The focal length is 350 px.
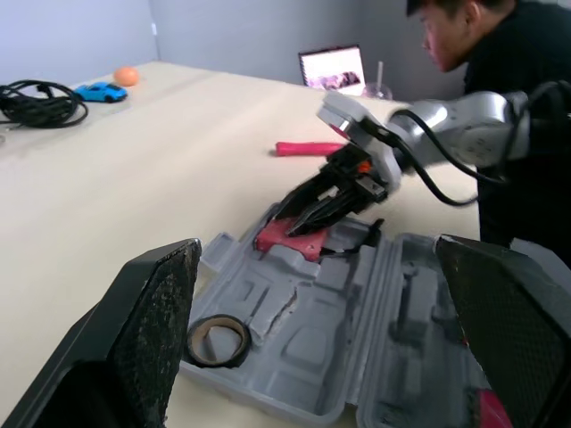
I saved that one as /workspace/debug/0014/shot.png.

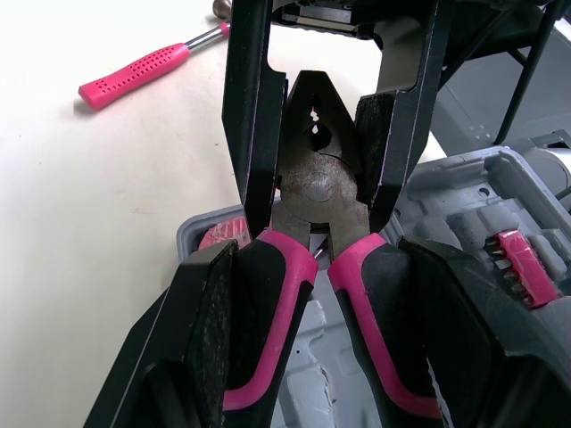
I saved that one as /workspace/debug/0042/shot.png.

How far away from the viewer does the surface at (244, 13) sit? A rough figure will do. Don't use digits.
eighty-four millimetres
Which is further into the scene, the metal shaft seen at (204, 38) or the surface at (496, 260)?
the metal shaft seen at (204, 38)
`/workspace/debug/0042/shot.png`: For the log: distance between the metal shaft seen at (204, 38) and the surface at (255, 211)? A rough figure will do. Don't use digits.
three hundred millimetres
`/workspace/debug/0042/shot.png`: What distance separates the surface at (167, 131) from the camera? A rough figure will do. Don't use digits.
two hundred seventy-eight millimetres
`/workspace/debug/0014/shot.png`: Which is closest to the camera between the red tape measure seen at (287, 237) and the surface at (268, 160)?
the red tape measure seen at (287, 237)
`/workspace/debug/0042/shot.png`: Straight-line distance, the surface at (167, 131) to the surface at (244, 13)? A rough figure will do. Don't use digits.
two hundred thirteen millimetres
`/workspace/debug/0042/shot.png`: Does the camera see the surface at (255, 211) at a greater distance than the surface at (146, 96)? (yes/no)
no
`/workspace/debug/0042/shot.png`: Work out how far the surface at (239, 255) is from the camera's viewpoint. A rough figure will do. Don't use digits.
eighty-five millimetres
